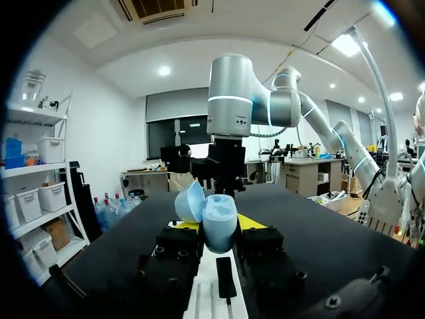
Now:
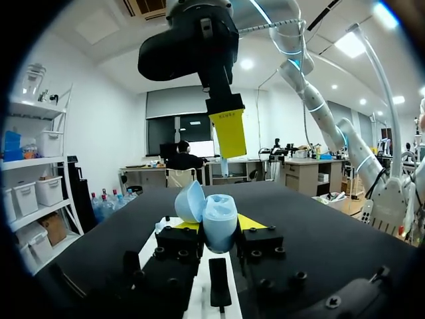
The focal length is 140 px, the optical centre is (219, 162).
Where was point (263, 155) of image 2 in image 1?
[263, 156]
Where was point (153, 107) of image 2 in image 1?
[153, 110]
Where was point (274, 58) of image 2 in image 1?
[272, 60]
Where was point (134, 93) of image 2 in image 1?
[133, 97]
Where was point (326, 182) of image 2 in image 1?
[326, 181]
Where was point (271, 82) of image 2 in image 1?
[269, 83]
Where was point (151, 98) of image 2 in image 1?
[151, 101]
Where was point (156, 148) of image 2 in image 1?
[157, 151]
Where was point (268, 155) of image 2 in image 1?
[268, 155]
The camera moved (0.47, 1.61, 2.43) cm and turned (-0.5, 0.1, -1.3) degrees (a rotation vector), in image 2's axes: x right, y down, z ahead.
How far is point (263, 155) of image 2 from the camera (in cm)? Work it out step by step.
Same point in image 1: (263, 156)
Lens distortion: small
With the camera's turn undone = (263, 156) rotated by (0.5, -0.1, 1.3) degrees = (263, 156)
Disparity in y = 156 - 155 = 1 px, too small to triangulate
Depth: about 257.5 cm
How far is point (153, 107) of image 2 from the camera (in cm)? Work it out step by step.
Same point in image 1: (153, 110)
Lens distortion: too large to triangulate
Depth: about 279.5 cm
